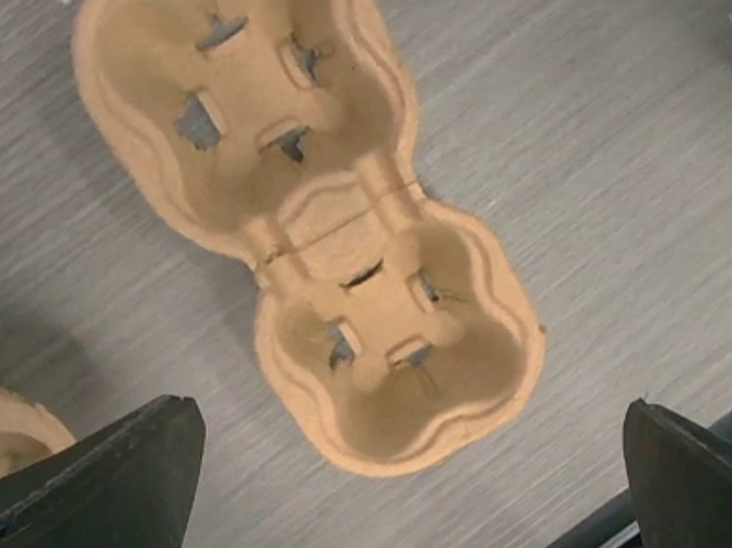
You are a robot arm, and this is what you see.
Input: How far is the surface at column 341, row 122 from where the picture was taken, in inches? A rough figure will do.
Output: 12 in.
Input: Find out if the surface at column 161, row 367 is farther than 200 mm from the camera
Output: Yes.
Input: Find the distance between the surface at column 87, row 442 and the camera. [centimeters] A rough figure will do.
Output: 12 cm.
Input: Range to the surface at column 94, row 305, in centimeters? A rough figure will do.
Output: 31 cm.
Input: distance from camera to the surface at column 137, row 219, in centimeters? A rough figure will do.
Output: 30 cm.
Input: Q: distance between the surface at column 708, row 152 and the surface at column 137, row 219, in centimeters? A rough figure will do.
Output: 25 cm.
